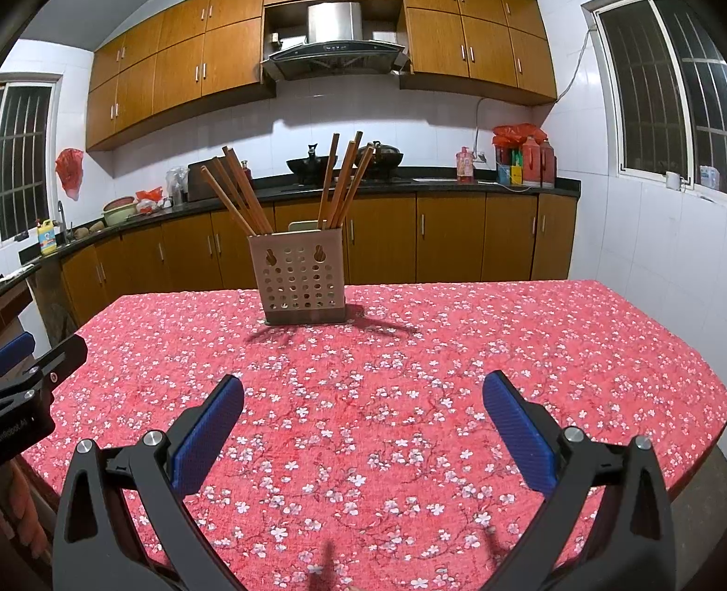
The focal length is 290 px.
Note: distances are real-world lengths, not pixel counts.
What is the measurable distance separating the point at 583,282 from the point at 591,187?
4.501 feet

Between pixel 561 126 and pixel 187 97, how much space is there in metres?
2.560

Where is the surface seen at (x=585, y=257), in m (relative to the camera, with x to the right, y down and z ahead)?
(1.480, -0.245, 1.486)

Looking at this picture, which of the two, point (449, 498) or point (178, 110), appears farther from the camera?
point (178, 110)

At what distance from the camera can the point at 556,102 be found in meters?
1.380

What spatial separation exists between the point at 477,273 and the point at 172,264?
6.124 feet

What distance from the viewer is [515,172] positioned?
171.1 cm

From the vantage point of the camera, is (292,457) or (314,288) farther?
(314,288)

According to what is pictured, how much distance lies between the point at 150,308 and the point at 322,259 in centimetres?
41.4

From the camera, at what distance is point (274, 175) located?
1858 millimetres

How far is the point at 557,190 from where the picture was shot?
4.780ft

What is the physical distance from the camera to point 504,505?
0.156 meters

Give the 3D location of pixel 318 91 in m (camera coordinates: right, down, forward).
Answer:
(-0.315, -1.432, 1.642)

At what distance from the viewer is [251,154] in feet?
5.852

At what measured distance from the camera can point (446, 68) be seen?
1.306 metres

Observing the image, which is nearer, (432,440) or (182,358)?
(432,440)

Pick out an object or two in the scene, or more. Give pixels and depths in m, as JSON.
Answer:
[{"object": "red flowered counter", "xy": [505, 335], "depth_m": 0.376}, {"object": "perforated holder", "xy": [299, 286], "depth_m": 0.407}]

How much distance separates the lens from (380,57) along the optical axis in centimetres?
131.7
